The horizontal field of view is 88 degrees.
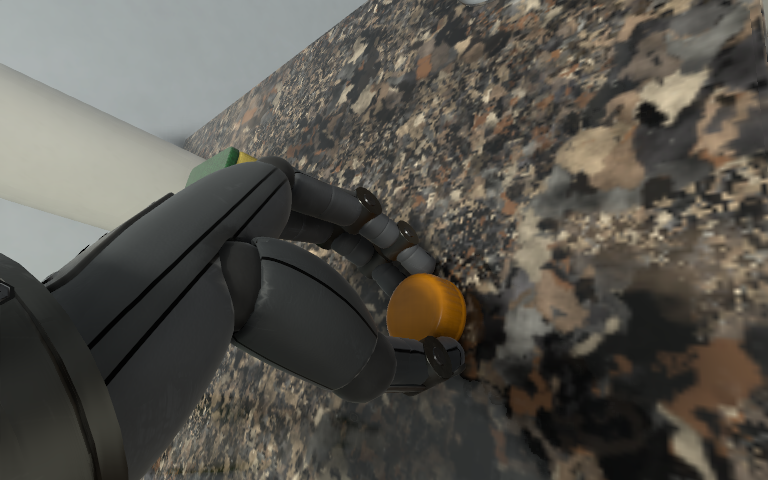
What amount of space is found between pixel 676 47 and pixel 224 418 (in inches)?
11.30

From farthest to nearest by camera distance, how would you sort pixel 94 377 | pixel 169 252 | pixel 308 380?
1. pixel 308 380
2. pixel 169 252
3. pixel 94 377

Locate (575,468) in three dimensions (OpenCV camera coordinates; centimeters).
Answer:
(5.3, 6.3, 10.9)

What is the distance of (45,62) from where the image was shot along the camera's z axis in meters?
0.489

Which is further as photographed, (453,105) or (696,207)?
(453,105)

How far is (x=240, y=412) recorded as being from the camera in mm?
237

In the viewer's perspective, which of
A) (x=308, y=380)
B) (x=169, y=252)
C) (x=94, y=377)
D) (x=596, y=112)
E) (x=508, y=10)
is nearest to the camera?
(x=94, y=377)

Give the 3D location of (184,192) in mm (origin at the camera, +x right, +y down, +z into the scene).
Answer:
(-45, -11, 89)

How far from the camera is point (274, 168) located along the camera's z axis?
0.112 metres

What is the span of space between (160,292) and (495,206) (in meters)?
0.125

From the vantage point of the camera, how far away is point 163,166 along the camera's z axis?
0.392m

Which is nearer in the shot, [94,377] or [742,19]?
[94,377]

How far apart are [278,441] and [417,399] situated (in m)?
0.094

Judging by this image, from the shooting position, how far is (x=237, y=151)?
0.320 m

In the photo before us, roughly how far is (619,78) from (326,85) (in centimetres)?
22.0

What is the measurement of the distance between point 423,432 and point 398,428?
12 mm

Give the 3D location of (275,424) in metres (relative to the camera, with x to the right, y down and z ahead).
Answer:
(-0.057, 0.098, 0.209)

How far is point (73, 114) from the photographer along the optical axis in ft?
1.144

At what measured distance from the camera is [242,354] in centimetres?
25.9

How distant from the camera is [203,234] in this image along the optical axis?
76mm

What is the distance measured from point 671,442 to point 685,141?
8.3cm

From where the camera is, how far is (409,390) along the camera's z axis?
0.111 meters
